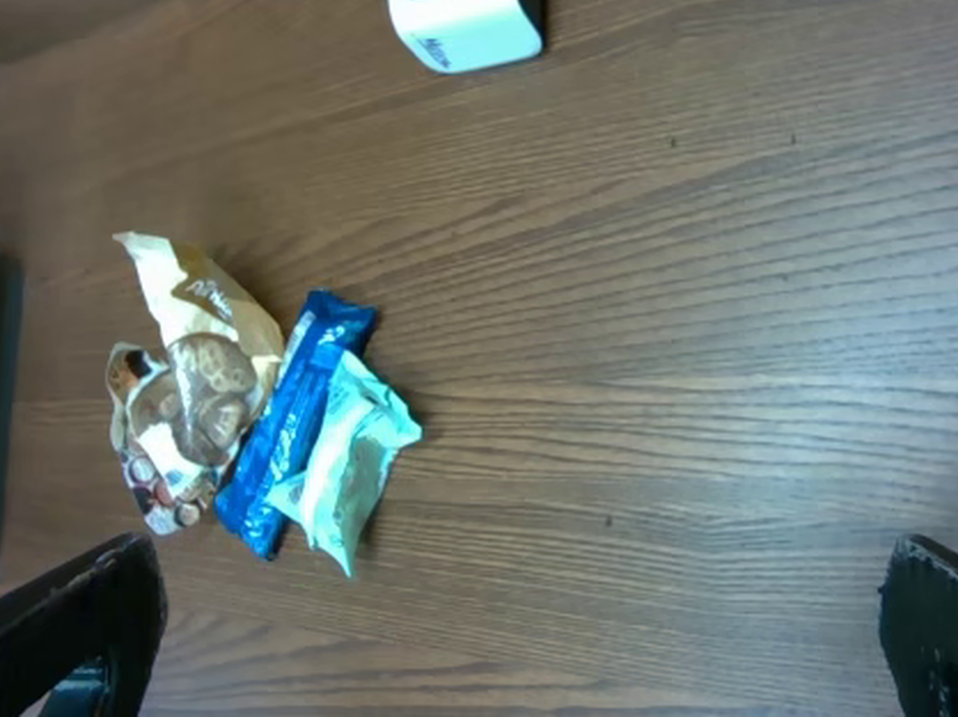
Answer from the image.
Q1. Robot, how far are your fingertips from the green packet at (328, 498)?
(1) 180 centimeters (2) 39 centimeters (3) 83 centimeters
A1. (2) 39 centimeters

